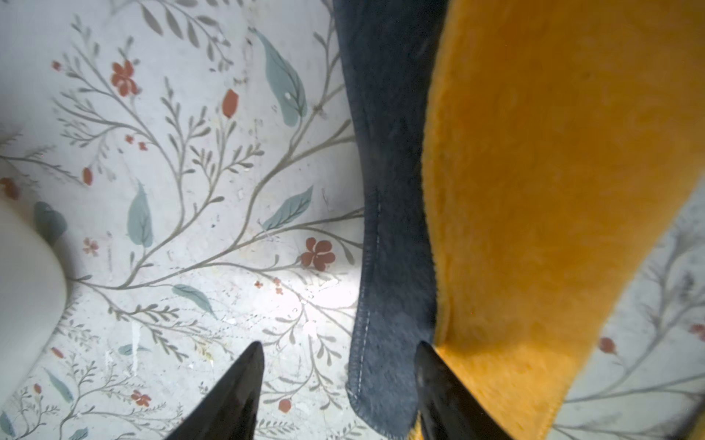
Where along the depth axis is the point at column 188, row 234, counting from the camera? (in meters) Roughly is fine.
It's 0.12 m away.
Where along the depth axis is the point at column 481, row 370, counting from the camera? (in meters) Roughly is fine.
It's 0.10 m away.
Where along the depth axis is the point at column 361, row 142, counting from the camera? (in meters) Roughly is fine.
It's 0.09 m away.
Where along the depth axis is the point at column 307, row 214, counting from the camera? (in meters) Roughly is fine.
It's 0.11 m away.
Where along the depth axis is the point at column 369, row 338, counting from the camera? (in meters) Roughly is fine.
It's 0.12 m away.
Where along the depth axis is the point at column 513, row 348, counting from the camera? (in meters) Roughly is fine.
It's 0.10 m away.
